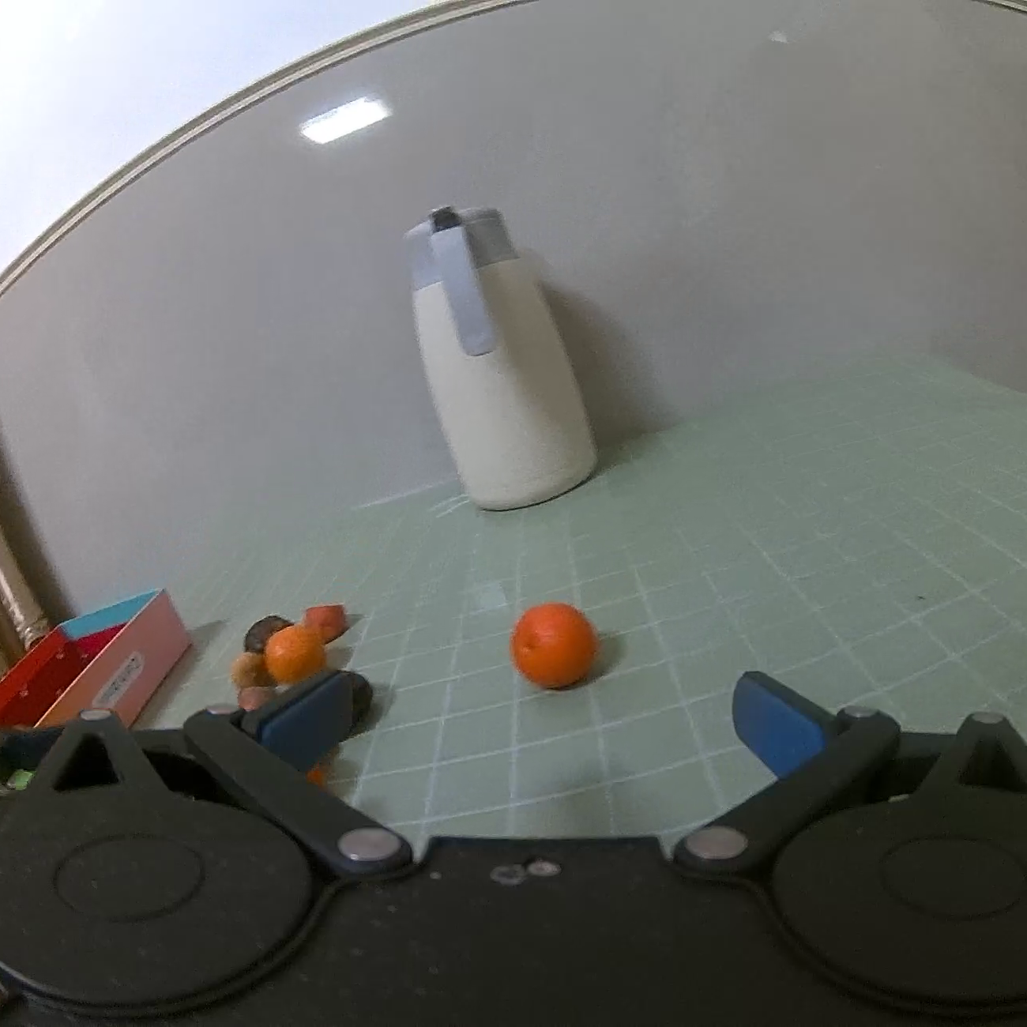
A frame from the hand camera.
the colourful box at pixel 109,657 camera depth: 13 in
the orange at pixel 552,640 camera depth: 10 in
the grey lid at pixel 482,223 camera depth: 17 in
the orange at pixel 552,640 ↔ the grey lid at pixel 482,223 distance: 14 in
